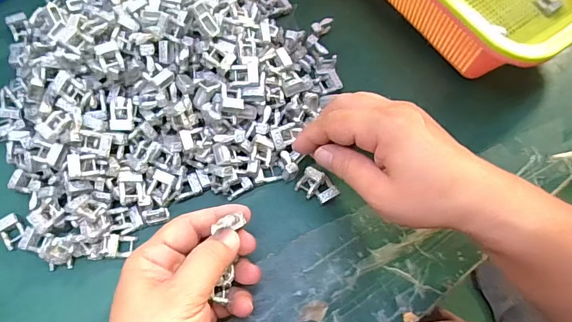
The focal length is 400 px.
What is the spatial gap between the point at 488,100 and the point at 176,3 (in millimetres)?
278

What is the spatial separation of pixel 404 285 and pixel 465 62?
19.6 cm

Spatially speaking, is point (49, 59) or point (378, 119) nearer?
point (378, 119)

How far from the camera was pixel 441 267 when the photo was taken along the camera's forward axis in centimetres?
30.4

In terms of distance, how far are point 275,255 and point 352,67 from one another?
0.180 meters

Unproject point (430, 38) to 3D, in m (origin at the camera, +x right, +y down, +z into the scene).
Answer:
(0.130, -0.111, 0.376)

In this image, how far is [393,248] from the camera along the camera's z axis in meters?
0.309

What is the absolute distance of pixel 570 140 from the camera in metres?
0.359

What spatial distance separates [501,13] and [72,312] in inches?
17.54

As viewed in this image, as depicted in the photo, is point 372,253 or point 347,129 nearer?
point 347,129

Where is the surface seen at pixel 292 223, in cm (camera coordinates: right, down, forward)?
(0.5, 4.8, 31.2)

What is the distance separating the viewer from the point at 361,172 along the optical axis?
0.824 ft

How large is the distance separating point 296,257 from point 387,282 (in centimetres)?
6.8

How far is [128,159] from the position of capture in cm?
29.3

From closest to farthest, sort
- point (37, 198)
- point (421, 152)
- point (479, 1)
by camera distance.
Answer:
point (421, 152) < point (37, 198) < point (479, 1)

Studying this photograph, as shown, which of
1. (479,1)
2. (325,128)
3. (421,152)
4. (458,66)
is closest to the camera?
(421,152)

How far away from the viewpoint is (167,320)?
0.655 ft

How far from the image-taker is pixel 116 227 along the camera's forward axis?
28.8 centimetres

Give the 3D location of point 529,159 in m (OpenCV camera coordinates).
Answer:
(0.202, -0.001, 0.350)

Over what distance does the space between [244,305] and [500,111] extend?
277 millimetres

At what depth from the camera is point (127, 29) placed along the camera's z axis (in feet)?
0.987

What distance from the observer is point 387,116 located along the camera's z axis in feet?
0.766
